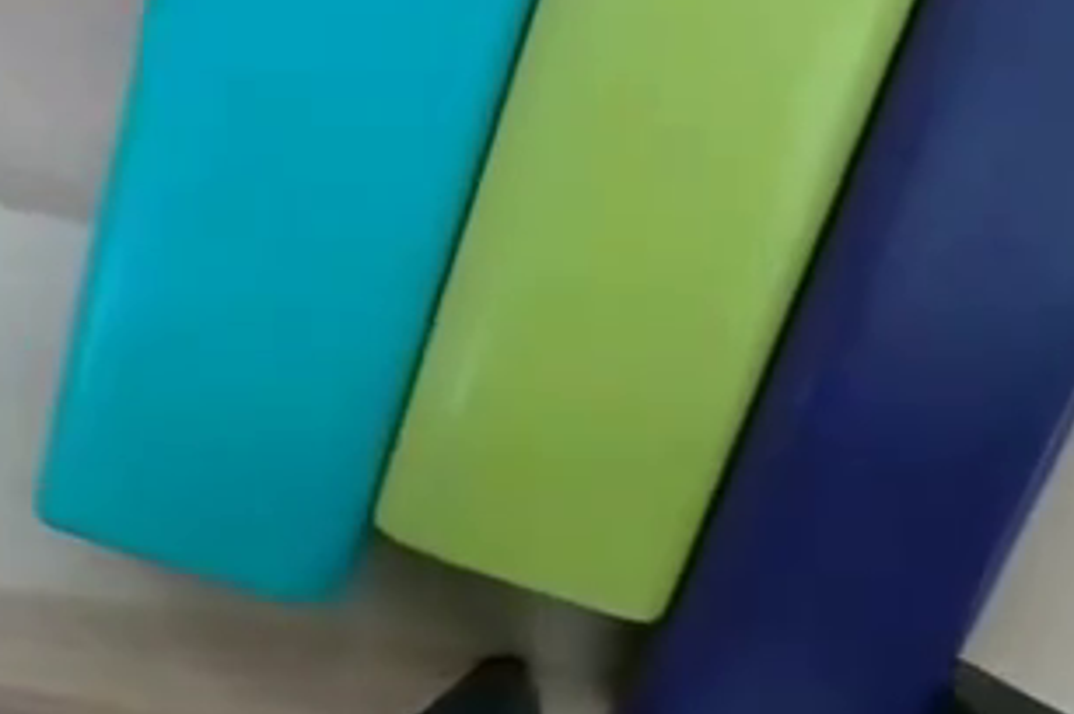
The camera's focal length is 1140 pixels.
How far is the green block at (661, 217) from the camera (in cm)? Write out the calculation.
Actual size ~ 2.3 cm
Opposite edges: (490, 147), (804, 276)
Apparent size = sqrt((804 - 490)**2 + (276 - 147)**2) = 339 px
Depth = focal length * actual size / apparent size = 1140 * 2.3 / 339 = 7.7 cm
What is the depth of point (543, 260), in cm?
7.8
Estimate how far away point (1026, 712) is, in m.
0.093
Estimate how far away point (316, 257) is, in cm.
7.9
